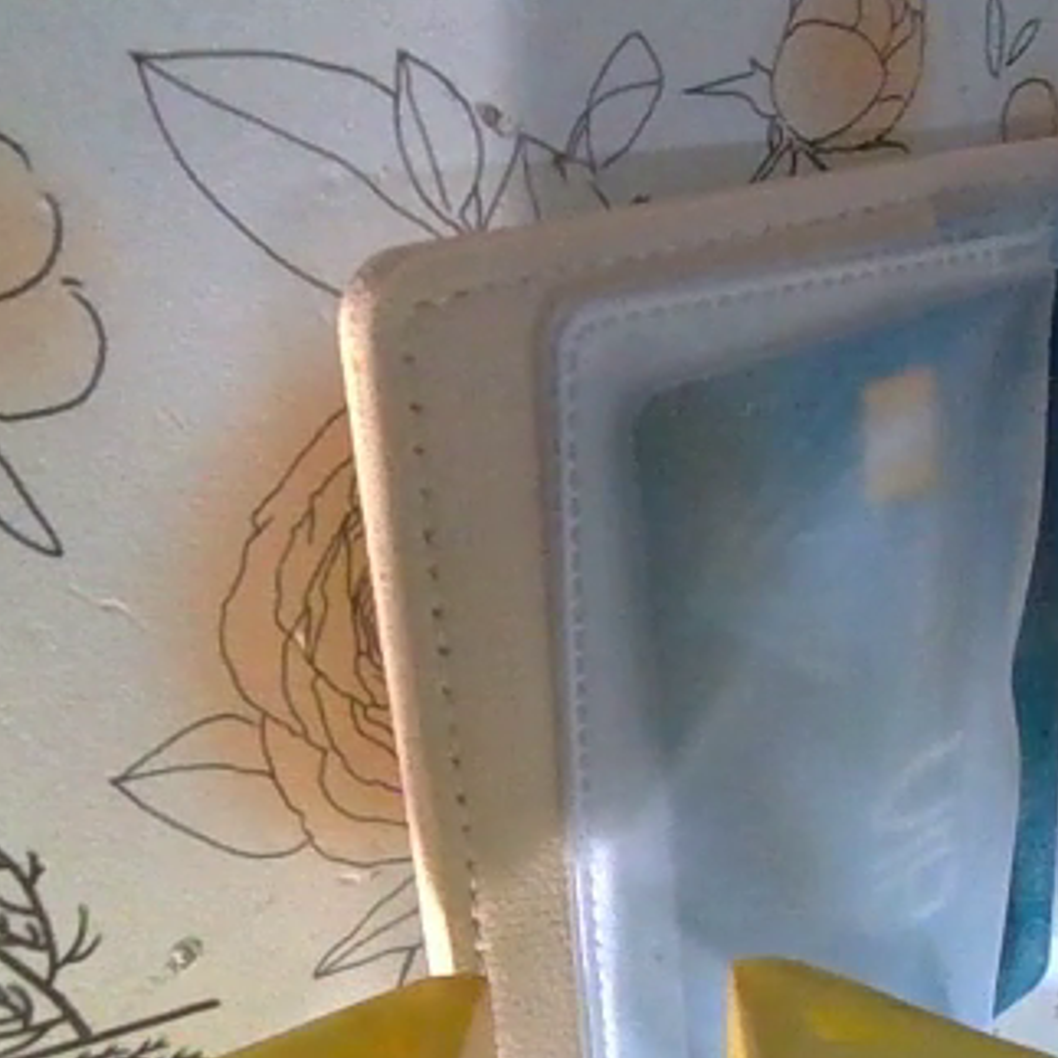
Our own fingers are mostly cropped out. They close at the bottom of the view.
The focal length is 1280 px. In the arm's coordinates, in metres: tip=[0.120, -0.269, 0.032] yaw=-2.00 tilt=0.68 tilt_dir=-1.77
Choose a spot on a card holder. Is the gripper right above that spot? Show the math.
Card holder: at (702, 460)
Going straight down, the gripper lands at: (494, 935)
Offset right in the picture ≈ 0.021 m
Offset up in the picture ≈ 0.038 m
Picture right, in the arm's axes = (cos(yaw), sin(yaw)) = (cos(-2.00), sin(-2.00)) = (-0.416, -0.909)
Picture up, in the arm's axes = (-sin(yaw), cos(yaw)) = (0.909, -0.416)
Move = offset right × picture right + offset up × picture up = 0.021 × (-0.416, -0.909) + 0.038 × (0.909, -0.416) = (0.026, -0.035) m
New position = tip + move = (0.120, -0.269) + (0.026, -0.035) = (0.146, -0.304) m
Distance to move = √(0.026² + (-0.035)²) = 0.044 m
Lined up (within 0.02 m)? 0.044 ≥ 0.02, so no
